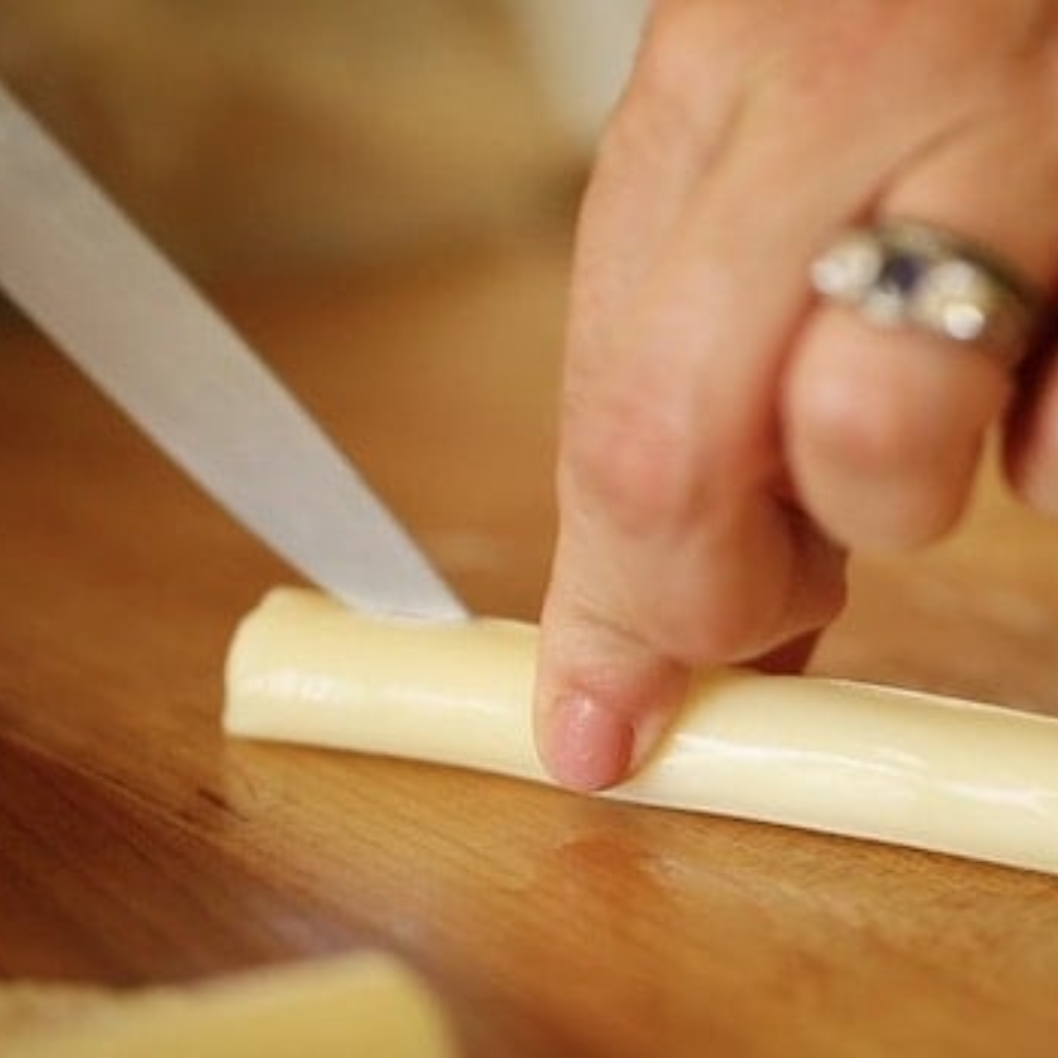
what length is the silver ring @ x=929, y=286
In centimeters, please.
About 2.0cm.
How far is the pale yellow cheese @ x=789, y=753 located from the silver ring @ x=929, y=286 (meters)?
Best guess: 0.070m.
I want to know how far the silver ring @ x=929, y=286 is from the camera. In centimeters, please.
Around 33.5cm.
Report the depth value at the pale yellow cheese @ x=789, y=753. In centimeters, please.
The pale yellow cheese @ x=789, y=753 sits about 38.5cm away.
